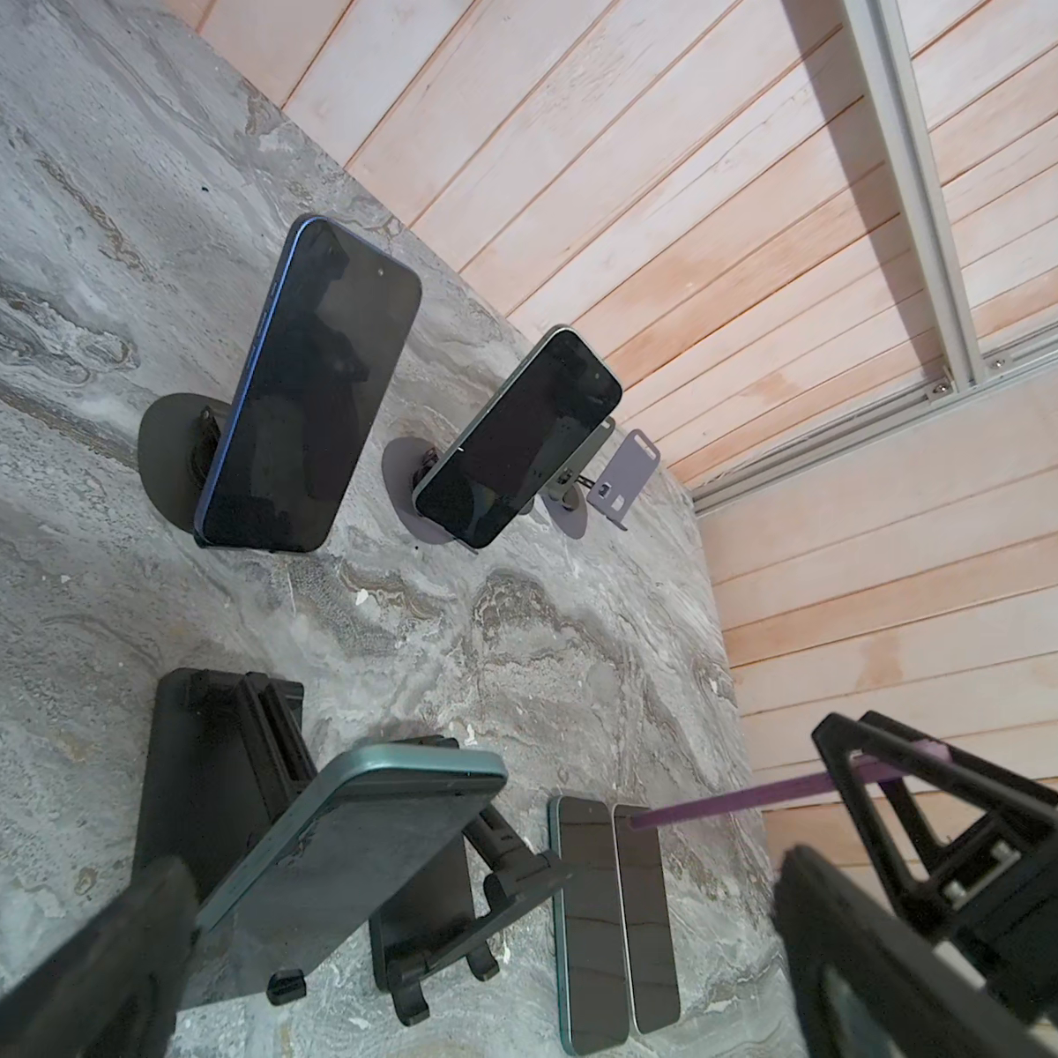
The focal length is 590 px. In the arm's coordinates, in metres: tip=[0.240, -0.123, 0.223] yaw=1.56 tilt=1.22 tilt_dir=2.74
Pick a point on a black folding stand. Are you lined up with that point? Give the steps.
Black folding stand: pixel (426, 927)
Going straight down, the gripper lands at: (68, 921)
Gap right in the picture ~ 0.170 m
Gap up in the picture ~ 0.002 m
Picture right, in the arm's axes = (cos(yaw), sin(yaw)) = (cos(1.56), sin(1.56)) = (0.011, 1.000)
Picture up, in the arm's axes = (-sin(yaw), cos(yaw)) = (-1.000, 0.011)
Move = gap right * picture right + gap up * picture up = 0.170 * (0.011, 1.000) + 0.002 * (-1.000, 0.011) = (0.000, 0.170) m
Target = tip + move = (0.240, -0.123) + (0.000, 0.170) = (0.240, 0.047) m
Distance to move = sqrt(0.000**2 + 0.170**2) = 0.170 m
Lined up (within 0.02 m)? 0.170 >= 0.02, so no
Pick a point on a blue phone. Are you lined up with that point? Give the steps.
Blue phone: pixel (344, 295)
Going straight down, the gripper lands at: (68, 921)
Gap right in the picture ~ -0.003 m
Gap up in the picture ~ 0.214 m
Picture right, in the arm's axes = (cos(yaw), sin(yaw)) = (cos(1.56), sin(1.56)) = (0.011, 1.000)
Picture up, in the arm's axes = (-sin(yaw), cos(yaw)) = (-1.000, 0.011)
Move = gap right * picture right + gap up * picture up = -0.003 * (0.011, 1.000) + 0.214 * (-1.000, 0.011) = (-0.214, -0.001) m
Target = tip + move = (0.240, -0.123) + (-0.214, -0.001) = (0.026, -0.124) m
Distance to move = sqrt((-0.214)**2 + (-0.001)**2) = 0.214 m
Lined up (within 0.02 m)? 0.214 >= 0.02, so no
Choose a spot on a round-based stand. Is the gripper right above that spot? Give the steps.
Round-based stand: pixel (185, 420)
Going straight down, the gripper lands at: (68, 921)
Gap right in the picture ~ -0.019 m (as if seen from straight overhead; perspective puts the point's pixel right of the landing spot)
Gap up in the picture ~ 0.214 m
Picture right, in the arm's axes = (cos(yaw), sin(yaw)) = (cos(1.56), sin(1.56)) = (0.011, 1.000)
Picture up, in the arm's axes = (-sin(yaw), cos(yaw)) = (-1.000, 0.011)
Move = gap right * picture right + gap up * picture up = -0.019 * (0.011, 1.000) + 0.214 * (-1.000, 0.011) = (-0.214, -0.017) m
Target = tip + move = (0.240, -0.123) + (-0.214, -0.017) = (0.026, -0.140) m
Distance to move = sqrt((-0.214)**2 + (-0.017)**2) = 0.215 m
Lined up (within 0.02 m)? 0.215 >= 0.02, so no
